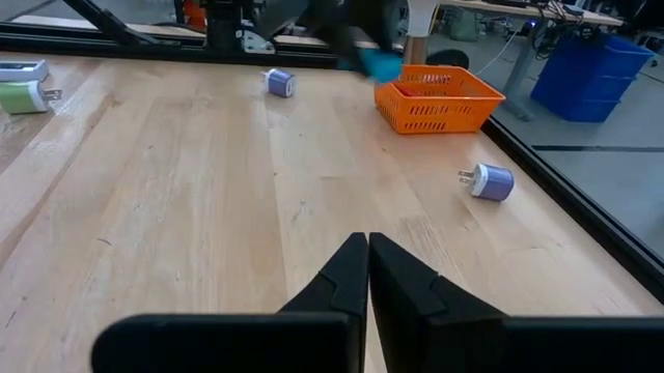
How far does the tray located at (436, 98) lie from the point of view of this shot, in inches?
Maybe 16.0 in.
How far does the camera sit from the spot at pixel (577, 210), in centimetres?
34.2 cm, roughly.
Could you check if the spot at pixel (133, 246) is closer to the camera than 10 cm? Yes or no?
no
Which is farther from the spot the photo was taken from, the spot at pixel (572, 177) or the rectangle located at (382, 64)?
The spot at pixel (572, 177), it's more distant.
